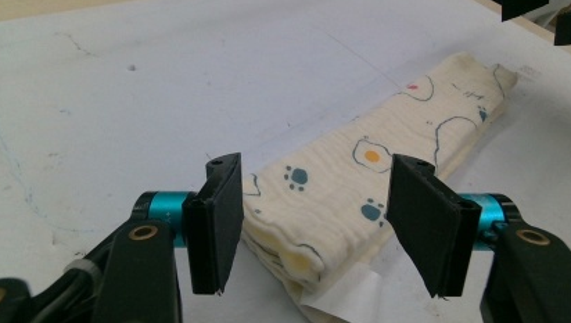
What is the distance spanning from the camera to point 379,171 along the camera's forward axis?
18.5 centimetres

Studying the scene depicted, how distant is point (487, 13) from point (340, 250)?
550 millimetres

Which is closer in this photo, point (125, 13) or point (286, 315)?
point (286, 315)

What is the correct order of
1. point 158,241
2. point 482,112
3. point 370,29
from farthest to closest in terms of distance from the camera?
1. point 370,29
2. point 482,112
3. point 158,241

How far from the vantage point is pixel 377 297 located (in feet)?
0.499

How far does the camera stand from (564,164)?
275 millimetres

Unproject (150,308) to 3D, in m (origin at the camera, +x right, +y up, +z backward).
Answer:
(-0.022, -0.024, -0.048)

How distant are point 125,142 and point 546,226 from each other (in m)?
0.300

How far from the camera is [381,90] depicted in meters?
0.285

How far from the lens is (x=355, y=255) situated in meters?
0.151

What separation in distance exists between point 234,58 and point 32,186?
0.571 ft

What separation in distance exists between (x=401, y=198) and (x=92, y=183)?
16.1cm

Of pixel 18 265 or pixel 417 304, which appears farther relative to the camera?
pixel 417 304

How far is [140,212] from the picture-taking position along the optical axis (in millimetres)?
77

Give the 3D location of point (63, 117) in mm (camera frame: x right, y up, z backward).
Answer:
(-142, 28, -190)

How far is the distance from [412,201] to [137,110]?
0.188 m

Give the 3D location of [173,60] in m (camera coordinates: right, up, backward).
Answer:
(-0.092, 0.083, -0.247)

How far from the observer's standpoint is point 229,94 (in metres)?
0.234

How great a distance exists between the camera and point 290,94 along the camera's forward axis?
250 millimetres

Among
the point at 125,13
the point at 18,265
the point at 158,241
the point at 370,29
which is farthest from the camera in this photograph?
the point at 370,29

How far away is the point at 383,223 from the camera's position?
159mm

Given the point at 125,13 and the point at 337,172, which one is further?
the point at 125,13

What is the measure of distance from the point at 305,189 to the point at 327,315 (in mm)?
64
